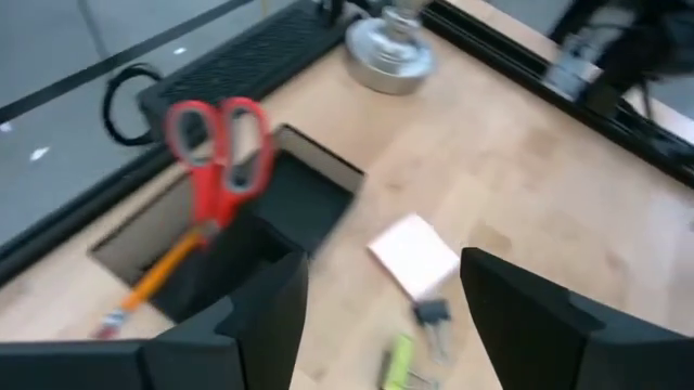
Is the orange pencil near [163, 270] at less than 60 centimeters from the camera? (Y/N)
Y

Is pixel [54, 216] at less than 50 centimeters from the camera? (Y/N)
Y

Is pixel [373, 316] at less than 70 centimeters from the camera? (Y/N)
Y

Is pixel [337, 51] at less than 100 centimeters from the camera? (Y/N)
Y

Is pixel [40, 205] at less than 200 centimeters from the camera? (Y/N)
Y

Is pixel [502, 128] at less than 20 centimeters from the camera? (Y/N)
N

